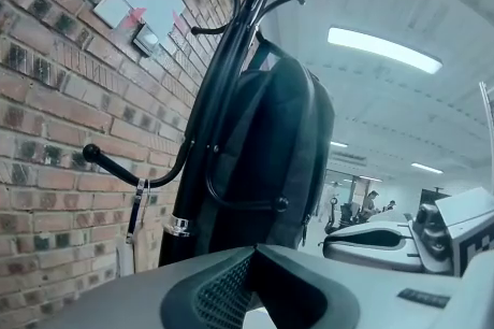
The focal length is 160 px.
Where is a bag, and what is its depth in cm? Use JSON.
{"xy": [277, 128], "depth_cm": 20.3}
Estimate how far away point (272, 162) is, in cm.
20.1
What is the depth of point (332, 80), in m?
2.221
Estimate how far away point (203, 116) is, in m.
0.218
